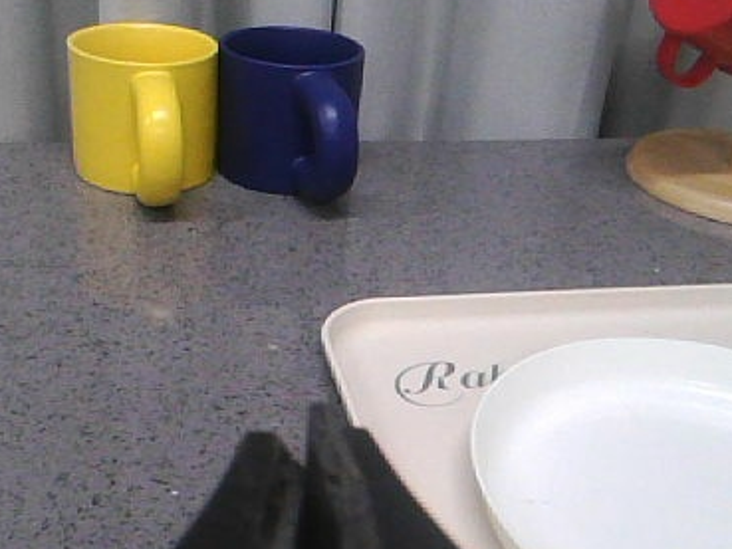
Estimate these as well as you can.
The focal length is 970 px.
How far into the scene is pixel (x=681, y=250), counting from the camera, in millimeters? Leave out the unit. 564
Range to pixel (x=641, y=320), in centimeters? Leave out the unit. 48.8
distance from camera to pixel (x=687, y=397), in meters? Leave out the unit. 0.423
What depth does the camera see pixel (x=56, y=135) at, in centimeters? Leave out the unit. 65.0
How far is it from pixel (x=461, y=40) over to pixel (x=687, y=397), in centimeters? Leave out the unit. 33.8
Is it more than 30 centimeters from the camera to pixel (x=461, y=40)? Yes
